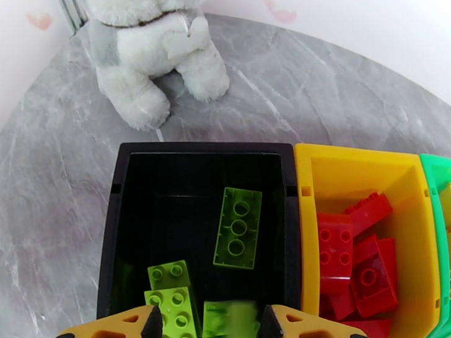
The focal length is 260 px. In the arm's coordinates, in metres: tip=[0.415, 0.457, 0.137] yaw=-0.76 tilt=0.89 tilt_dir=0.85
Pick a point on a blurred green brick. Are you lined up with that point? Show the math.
Blurred green brick: at (231, 327)
Going straight down, the gripper lands at: (219, 307)
Gap right in the image: about 0.008 m
Gap up in the image: about -0.013 m
Image right, in the arm's axes = (cos(yaw), sin(yaw)) = (cos(-0.76), sin(-0.76)) = (0.725, -0.689)
Image up, in the arm's axes = (-sin(yaw), cos(yaw)) = (0.689, 0.725)
Move = gap right * image right + gap up * image up = 0.008 * (0.725, -0.689) + (-0.013) * (0.689, 0.725) = (-0.003, -0.015) m
Target = tip + move = (0.415, 0.457) + (-0.003, -0.015) = (0.412, 0.442) m
Distance to move = sqrt((-0.003)^2 + (-0.015)^2) = 0.015 m
Lined up (within 0.02 m)? 0.015 < 0.02, so yes
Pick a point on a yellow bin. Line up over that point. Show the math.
Yellow bin: at (352, 161)
Going straight down, the gripper lands at: (219, 307)
Gap right in the image: about 0.098 m
Gap up in the image: about 0.092 m
Image right, in the arm's axes = (cos(yaw), sin(yaw)) = (cos(-0.76), sin(-0.76)) = (0.725, -0.689)
Image up, in the arm's axes = (-sin(yaw), cos(yaw)) = (0.689, 0.725)
Move = gap right * image right + gap up * image up = 0.098 * (0.725, -0.689) + 0.092 * (0.689, 0.725) = (0.134, -0.001) m
Target = tip + move = (0.415, 0.457) + (0.134, -0.001) = (0.549, 0.456) m
Distance to move = sqrt(0.134^2 + (-0.001)^2) = 0.134 m
Already lined up (within 0.02 m)? 0.134 >= 0.02, so no
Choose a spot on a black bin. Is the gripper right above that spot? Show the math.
Black bin: at (110, 245)
Going straight down, the gripper lands at: (219, 307)
Gap right in the image: about -0.065 m
Gap up in the image: about 0.036 m
Image right, in the arm's axes = (cos(yaw), sin(yaw)) = (cos(-0.76), sin(-0.76)) = (0.725, -0.689)
Image up, in the arm's axes = (-sin(yaw), cos(yaw)) = (0.689, 0.725)
Move = gap right * image right + gap up * image up = -0.065 * (0.725, -0.689) + 0.036 * (0.689, 0.725) = (-0.022, 0.071) m
Target = tip + move = (0.415, 0.457) + (-0.022, 0.071) = (0.393, 0.528) m
Distance to move = sqrt((-0.022)^2 + 0.071^2) = 0.074 m
Lined up (within 0.02 m)? 0.074 >= 0.02, so no
